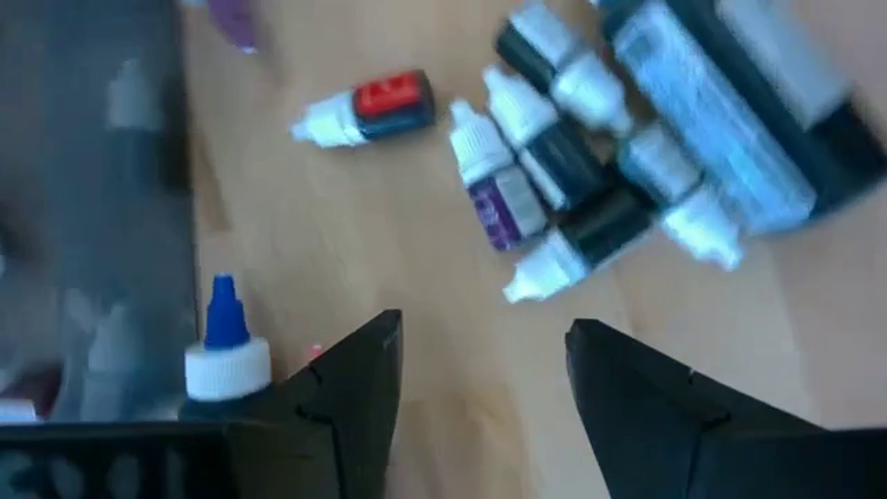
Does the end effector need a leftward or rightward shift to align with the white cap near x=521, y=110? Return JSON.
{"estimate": "right"}

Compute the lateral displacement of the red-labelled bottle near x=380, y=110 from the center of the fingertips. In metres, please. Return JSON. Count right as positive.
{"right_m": -0.031}

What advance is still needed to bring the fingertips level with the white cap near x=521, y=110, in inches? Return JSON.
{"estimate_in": 1.7}

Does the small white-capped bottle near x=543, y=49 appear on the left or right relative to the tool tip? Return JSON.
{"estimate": "right"}

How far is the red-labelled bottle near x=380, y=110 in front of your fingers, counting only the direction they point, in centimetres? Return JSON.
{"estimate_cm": 5.0}

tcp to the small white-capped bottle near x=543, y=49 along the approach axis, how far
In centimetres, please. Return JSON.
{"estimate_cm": 4.5}

